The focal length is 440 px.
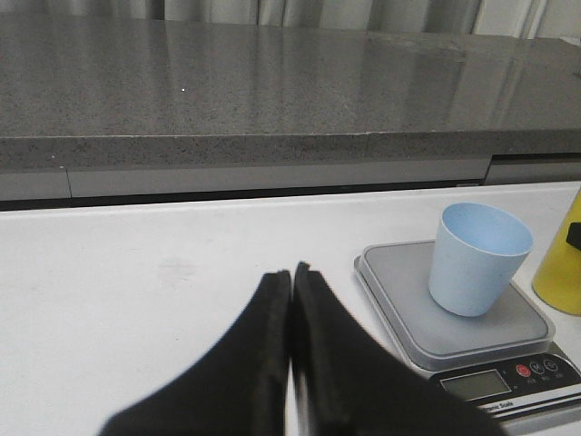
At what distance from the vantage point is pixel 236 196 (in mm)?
608

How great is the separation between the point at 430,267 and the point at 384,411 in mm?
424

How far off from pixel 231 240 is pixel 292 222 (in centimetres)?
8.6

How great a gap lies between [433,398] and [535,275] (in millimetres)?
503

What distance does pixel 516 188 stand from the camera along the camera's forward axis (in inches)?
27.23

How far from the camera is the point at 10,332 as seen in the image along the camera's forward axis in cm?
39.1

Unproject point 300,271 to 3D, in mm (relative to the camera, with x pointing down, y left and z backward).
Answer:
(20, -3, -123)

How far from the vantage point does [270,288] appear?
0.366 ft

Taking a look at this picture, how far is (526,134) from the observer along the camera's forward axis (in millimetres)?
645

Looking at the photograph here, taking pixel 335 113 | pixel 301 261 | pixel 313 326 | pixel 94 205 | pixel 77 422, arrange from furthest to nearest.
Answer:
pixel 335 113, pixel 94 205, pixel 301 261, pixel 77 422, pixel 313 326

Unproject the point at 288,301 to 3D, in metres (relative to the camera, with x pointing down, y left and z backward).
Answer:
(0.025, 0.001, -0.107)

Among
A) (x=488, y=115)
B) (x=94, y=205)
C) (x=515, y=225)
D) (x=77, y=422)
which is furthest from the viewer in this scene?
(x=488, y=115)

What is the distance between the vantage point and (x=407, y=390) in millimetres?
64

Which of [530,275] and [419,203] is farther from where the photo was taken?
[419,203]

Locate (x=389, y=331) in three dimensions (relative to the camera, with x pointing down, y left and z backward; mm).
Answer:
(122, -91, -411)

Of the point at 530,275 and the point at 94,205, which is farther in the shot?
the point at 94,205

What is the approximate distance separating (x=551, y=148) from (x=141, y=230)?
59.3 centimetres

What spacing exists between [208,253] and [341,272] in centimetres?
15.1

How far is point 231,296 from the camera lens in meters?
0.45

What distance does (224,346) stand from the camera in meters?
0.08

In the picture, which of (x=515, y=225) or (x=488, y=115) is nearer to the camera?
(x=515, y=225)

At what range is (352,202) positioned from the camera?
0.62m

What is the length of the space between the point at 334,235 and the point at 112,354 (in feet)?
0.92
